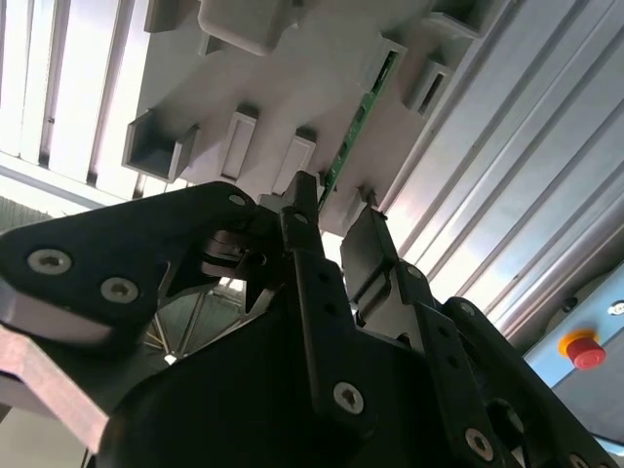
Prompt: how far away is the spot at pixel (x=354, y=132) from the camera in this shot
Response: The distance from the camera to the spot at pixel (x=354, y=132) is 0.285 m.

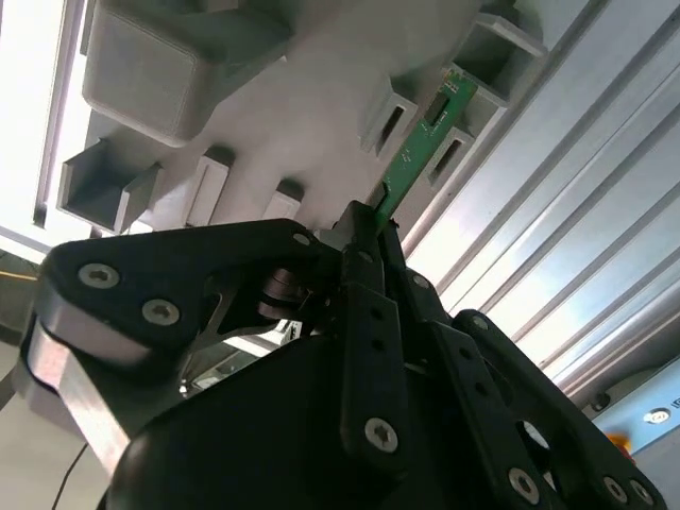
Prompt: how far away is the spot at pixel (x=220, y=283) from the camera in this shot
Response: The distance from the camera to the spot at pixel (x=220, y=283) is 0.094 m.

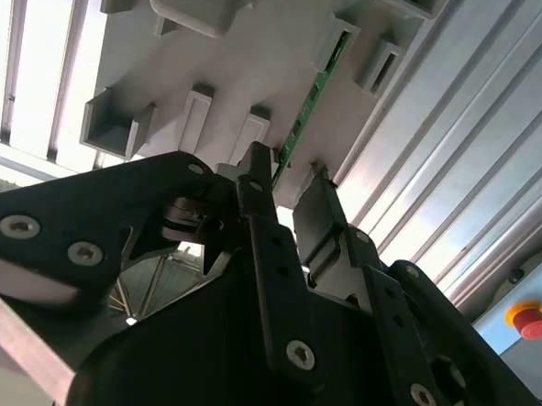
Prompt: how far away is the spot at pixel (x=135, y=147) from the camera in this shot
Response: The distance from the camera to the spot at pixel (x=135, y=147) is 0.268 m.

